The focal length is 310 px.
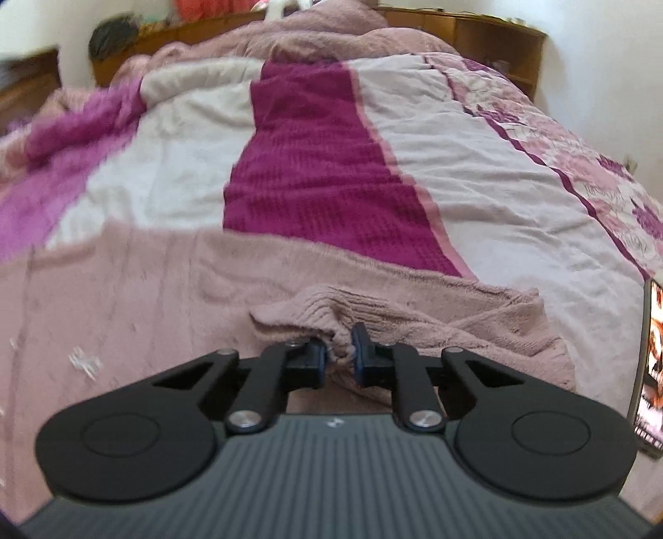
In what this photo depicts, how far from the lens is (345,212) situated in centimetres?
26.5

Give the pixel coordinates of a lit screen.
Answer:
(652, 365)

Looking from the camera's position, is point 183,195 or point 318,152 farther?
point 318,152

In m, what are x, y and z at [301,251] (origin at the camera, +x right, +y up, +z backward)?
(-0.026, 0.004, -0.227)

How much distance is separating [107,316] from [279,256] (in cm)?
14.7

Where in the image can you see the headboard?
[476,29]

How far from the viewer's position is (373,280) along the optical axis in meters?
0.207

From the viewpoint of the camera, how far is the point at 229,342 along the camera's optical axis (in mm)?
176

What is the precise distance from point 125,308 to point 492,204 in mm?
328

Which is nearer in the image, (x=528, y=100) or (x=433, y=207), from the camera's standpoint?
(x=433, y=207)

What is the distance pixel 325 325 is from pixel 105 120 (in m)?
0.723

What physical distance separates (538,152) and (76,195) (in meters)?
0.708

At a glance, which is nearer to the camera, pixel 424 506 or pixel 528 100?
pixel 424 506

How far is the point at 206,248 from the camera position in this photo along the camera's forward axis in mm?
240

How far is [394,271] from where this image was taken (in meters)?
0.211

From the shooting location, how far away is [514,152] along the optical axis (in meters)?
0.350

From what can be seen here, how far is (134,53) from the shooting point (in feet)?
5.075

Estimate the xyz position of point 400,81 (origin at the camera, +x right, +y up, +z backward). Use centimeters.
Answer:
(11.2, 30.4, -47.0)

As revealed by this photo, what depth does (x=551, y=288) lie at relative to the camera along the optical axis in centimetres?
19.8
